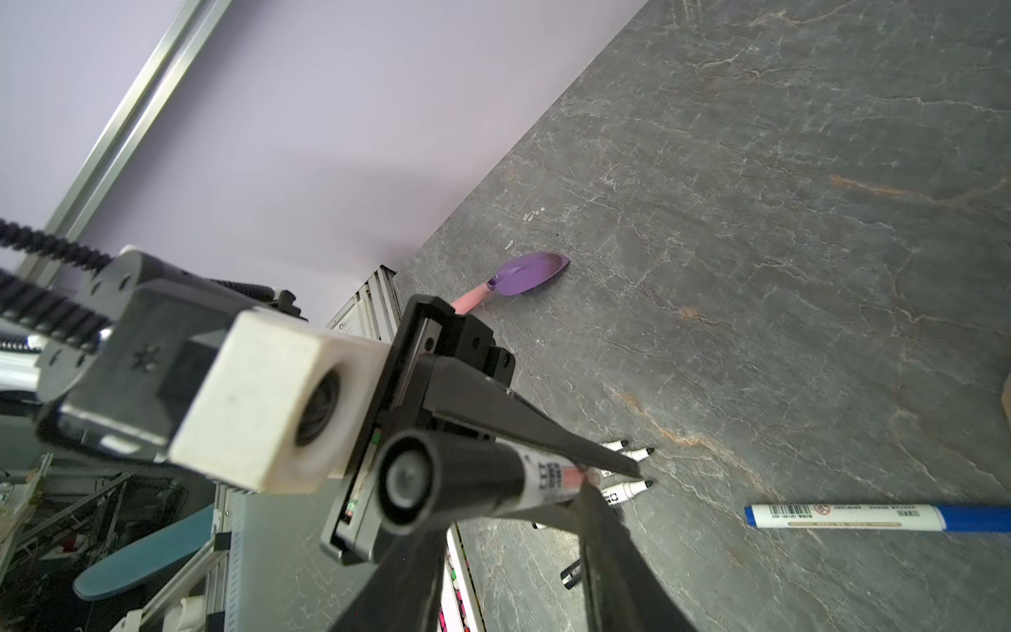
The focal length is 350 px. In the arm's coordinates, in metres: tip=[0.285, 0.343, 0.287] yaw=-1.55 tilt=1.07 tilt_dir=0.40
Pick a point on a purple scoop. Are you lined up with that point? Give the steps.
Purple scoop: at (527, 274)
Spot straight below the gripper: (549, 506)
Gap right in the image ≈ -0.136 m
Gap up in the image ≈ 0.249 m
Image right, in the arm's axes = (cos(yaw), sin(yaw)) = (cos(-1.55), sin(-1.55)) = (0.021, -1.000)
Image up, in the arm's axes = (-sin(yaw), cos(yaw)) = (1.000, 0.021)
Move = gap right · image right + gap up · image up = -0.136 · (0.021, -1.000) + 0.249 · (1.000, 0.021) = (0.246, 0.141) m
New position = tip + move = (0.285, 0.343) + (0.246, 0.141) = (0.531, 0.484) m
Distance to move = √(0.246² + 0.141²) = 0.284 m
Lined up (within 0.02 m)? 0.284 ≥ 0.02, so no
